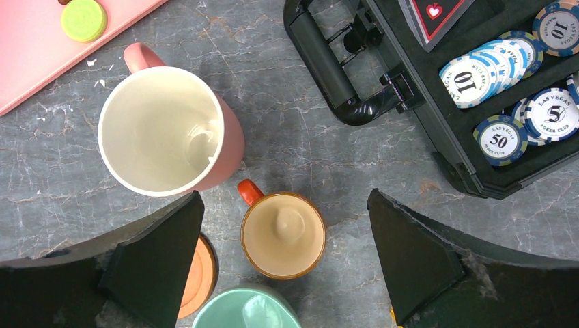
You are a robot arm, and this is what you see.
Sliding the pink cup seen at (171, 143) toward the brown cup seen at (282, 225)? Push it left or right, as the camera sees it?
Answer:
right
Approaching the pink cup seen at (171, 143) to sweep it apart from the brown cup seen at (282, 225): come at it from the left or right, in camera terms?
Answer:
right
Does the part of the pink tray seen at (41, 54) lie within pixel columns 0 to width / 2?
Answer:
yes
